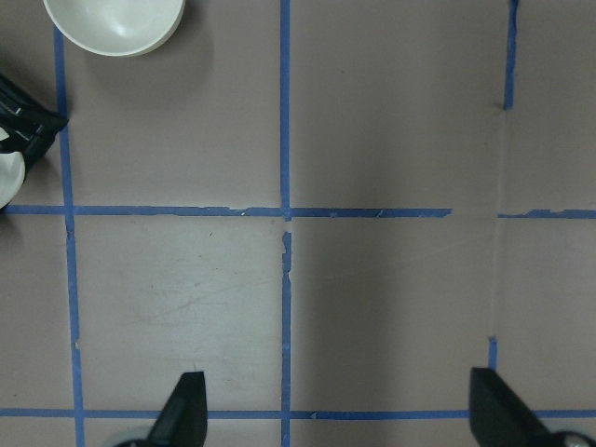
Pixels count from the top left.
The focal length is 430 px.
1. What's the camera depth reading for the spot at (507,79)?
Estimated at 461 millimetres.
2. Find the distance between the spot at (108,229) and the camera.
Somewhere near 487 millimetres.
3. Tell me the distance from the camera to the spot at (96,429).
The depth is 519 millimetres.
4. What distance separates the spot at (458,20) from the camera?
Close to 454 millimetres.
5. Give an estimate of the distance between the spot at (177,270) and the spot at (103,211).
Roughly 104 millimetres.
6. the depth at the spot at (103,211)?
Roughly 483 millimetres.
